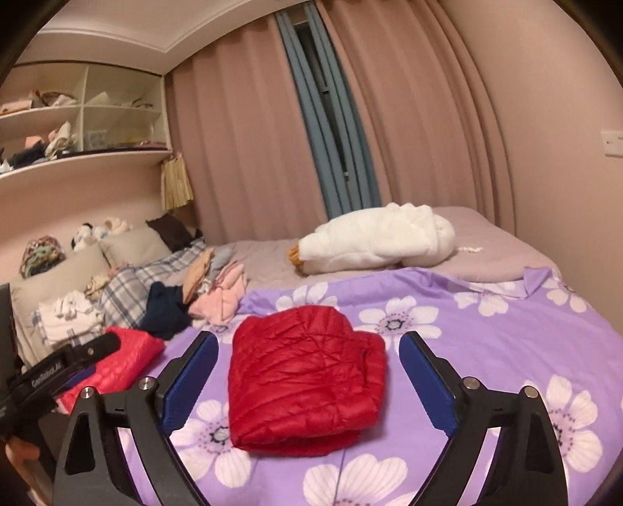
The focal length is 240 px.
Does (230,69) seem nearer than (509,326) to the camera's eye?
No

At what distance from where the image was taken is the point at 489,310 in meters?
0.478

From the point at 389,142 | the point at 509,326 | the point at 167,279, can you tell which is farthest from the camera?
the point at 389,142

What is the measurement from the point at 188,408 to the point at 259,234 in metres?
1.664

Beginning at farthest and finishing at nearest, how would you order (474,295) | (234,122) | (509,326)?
(234,122)
(474,295)
(509,326)

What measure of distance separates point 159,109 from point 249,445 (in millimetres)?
2198

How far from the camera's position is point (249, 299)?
34.39 inches

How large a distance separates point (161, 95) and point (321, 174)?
153.8 cm

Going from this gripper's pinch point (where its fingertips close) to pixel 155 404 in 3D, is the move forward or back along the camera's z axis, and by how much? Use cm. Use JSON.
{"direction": "back", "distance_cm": 6.6}

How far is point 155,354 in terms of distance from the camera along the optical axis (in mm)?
626

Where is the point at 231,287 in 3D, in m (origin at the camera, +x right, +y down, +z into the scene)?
(-0.304, 0.078, 0.900)

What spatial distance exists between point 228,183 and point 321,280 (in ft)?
3.918

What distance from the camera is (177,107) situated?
4.677ft

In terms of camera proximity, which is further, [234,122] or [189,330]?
[234,122]

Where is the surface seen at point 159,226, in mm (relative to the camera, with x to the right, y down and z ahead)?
(-1039, -283, 1403)

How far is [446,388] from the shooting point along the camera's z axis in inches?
2.58

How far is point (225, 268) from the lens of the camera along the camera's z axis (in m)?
0.927

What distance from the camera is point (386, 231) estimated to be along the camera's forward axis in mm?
732

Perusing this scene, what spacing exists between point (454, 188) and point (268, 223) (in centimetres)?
124.7

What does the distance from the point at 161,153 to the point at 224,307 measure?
1.406m

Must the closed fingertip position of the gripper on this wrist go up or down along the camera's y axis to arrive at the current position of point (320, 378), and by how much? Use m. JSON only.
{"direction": "down", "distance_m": 0.127}

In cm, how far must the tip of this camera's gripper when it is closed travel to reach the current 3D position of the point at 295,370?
24.7

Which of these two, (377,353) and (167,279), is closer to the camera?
(377,353)

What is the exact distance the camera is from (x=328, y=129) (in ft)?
4.222

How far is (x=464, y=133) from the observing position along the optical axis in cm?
107.3

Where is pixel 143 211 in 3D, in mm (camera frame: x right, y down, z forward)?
(-1247, -420, 1446)

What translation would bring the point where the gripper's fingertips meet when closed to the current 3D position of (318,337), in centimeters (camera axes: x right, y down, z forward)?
(1.3, 7.8, 25.8)
